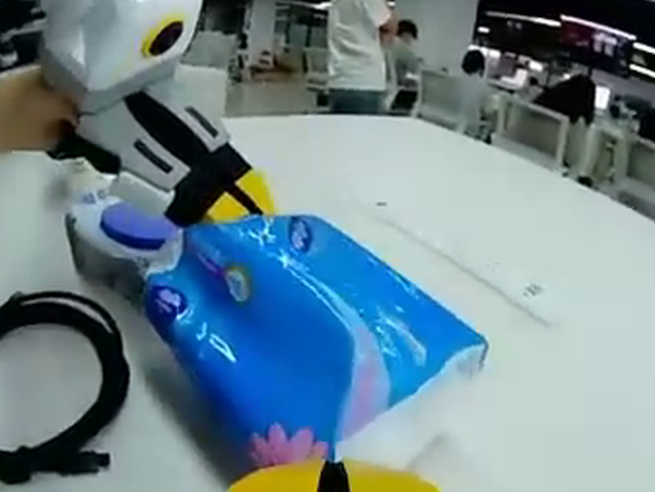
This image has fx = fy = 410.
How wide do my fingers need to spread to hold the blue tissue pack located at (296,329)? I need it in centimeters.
The blue tissue pack located at (296,329): about 10.4 centimeters.
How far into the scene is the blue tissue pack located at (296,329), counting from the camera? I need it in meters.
Somewhere near 0.163 meters.
